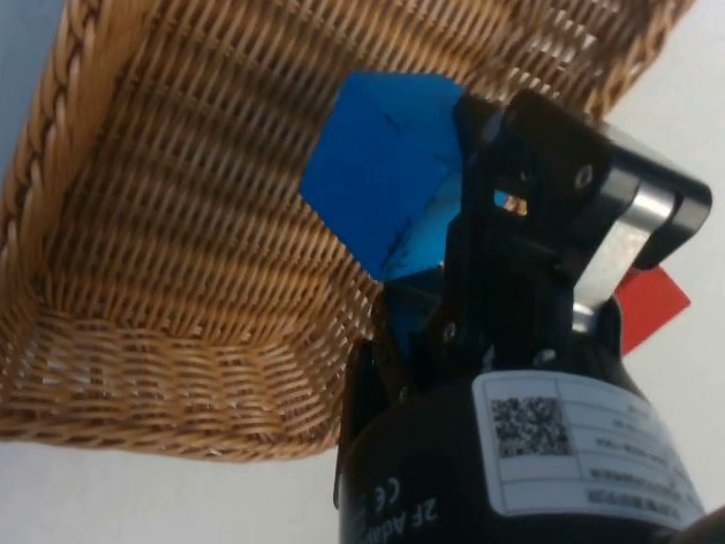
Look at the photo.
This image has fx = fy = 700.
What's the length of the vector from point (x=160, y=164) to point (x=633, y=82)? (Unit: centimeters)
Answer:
19.1cm
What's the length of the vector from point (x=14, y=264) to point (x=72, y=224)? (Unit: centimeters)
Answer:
4.9cm
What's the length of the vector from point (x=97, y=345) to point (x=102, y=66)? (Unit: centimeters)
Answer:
14.2cm
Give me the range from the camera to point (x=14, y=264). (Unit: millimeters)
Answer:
250mm
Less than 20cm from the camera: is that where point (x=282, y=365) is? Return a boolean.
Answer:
false
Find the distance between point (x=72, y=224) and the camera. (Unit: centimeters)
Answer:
29.7cm
